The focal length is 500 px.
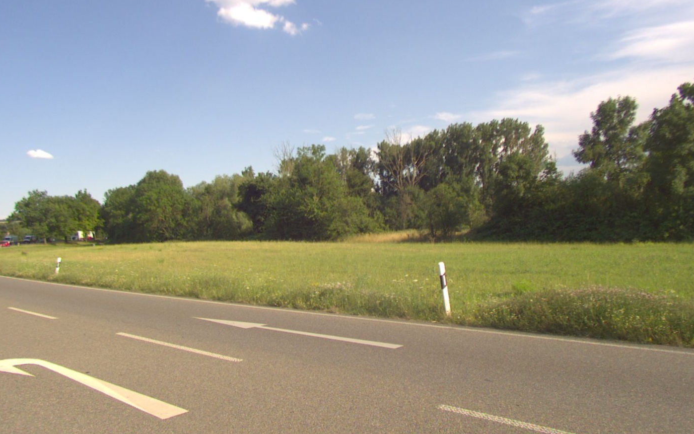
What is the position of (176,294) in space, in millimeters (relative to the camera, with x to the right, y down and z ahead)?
(-5106, 2237, 14427)

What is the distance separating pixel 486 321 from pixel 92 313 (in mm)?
8438

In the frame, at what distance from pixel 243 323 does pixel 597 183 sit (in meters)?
36.3

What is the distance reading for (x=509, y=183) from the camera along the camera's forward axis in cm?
4499

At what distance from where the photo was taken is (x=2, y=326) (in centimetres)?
899

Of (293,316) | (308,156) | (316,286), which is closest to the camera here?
(293,316)

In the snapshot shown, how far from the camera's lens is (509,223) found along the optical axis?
4537cm

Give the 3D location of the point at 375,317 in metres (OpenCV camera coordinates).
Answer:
(0.54, 1.92, 9.67)

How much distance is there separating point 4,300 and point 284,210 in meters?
57.7

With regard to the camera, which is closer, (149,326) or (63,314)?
(149,326)

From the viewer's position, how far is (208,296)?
13421 mm

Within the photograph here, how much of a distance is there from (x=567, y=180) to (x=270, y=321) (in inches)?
1495

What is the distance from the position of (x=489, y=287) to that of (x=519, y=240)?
1302 inches

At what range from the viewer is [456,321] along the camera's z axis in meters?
8.83

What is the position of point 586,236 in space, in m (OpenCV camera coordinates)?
(18.08, 1.44, 38.82)

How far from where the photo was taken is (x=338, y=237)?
225ft

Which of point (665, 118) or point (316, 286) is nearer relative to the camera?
point (316, 286)

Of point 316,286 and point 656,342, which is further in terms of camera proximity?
point 316,286

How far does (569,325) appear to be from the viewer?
25.4ft

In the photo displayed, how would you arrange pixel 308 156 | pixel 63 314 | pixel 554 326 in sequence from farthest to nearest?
pixel 308 156 > pixel 63 314 > pixel 554 326

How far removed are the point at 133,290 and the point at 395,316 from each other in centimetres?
1028

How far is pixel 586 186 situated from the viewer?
4001cm

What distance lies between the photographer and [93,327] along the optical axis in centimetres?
870
